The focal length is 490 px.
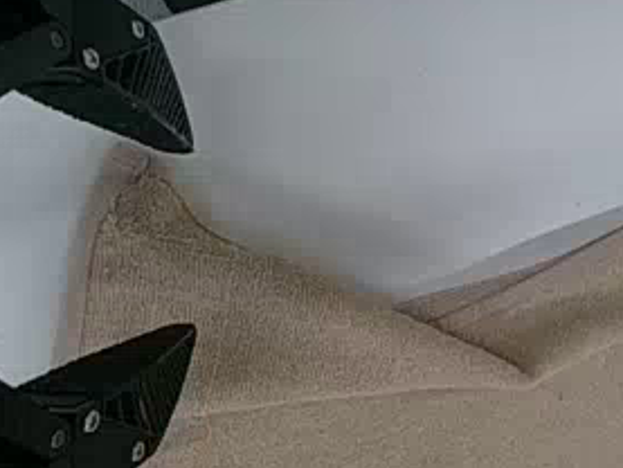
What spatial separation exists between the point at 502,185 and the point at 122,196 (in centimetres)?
18.7

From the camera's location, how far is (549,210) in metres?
0.261

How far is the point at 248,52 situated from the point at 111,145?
0.071 m

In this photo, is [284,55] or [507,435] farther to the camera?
[507,435]

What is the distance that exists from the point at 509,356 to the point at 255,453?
0.153 metres

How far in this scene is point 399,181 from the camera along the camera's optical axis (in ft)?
0.807

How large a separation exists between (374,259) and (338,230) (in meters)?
0.025

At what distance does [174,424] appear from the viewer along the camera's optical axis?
25.8cm

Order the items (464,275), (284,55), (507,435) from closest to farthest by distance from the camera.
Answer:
(284,55), (464,275), (507,435)

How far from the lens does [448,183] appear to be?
0.818 feet

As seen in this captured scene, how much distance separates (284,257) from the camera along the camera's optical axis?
9.67 inches

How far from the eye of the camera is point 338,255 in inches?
9.86

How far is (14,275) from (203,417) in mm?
110

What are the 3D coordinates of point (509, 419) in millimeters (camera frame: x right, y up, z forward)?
(125, -118, 295)

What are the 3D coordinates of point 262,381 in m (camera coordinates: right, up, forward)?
(-0.024, -0.073, 0.247)

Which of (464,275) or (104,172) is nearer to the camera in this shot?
(104,172)

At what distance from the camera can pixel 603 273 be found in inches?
10.73

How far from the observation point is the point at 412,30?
0.224 metres

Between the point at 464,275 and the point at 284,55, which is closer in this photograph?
the point at 284,55

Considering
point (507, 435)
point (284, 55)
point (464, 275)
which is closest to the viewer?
point (284, 55)

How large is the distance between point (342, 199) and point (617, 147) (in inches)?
6.32

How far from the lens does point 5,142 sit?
217mm

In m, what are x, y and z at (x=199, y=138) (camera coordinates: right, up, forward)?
(-0.050, 0.043, 0.228)
